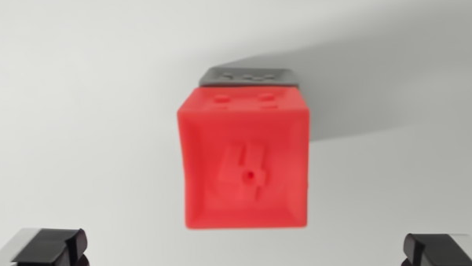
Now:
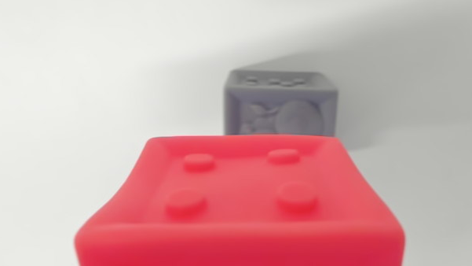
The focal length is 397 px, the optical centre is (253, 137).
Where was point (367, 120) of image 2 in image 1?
[333, 112]
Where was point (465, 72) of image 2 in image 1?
[419, 69]
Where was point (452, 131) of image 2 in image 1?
[409, 122]
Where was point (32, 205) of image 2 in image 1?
[31, 190]
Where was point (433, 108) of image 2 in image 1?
[391, 101]
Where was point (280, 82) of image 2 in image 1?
[253, 77]
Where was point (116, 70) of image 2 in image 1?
[107, 67]
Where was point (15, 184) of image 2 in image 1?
[15, 171]
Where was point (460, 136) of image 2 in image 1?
[417, 126]
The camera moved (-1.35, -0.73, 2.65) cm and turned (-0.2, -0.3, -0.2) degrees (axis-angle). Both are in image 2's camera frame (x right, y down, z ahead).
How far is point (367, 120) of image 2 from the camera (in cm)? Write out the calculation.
Same point in image 1: (333, 112)
Lens distortion: small
With the camera's turn undone = (333, 112) rotated by (0.2, 0.3, 0.2) degrees = (335, 111)
Parallax in x = 335 - 367 = -32 px
Pixels from centre = 335 - 253 = 82 px
Depth = (focal length * move right - pixels from centre * move ahead) / parallax = (397 * (-1.35) - 82 * 2.65) / (-32) = (-535.95 - 217.3) / (-32) = -753.25 / (-32) = 23.5 cm
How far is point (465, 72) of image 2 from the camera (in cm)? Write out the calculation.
Same point in image 1: (419, 69)
Lens distortion: small
With the camera's turn undone = (419, 69) rotated by (0.2, 0.3, 0.2) degrees = (422, 68)
Parallax in x = 422 - 465 = -43 px
Pixels from centre = 422 - 253 = 169 px
Depth = (focal length * move right - pixels from centre * move ahead) / parallax = (397 * (-1.35) - 169 * 2.65) / (-43) = (-535.95 - 447.85) / (-43) = -983.8 / (-43) = 22.9 cm
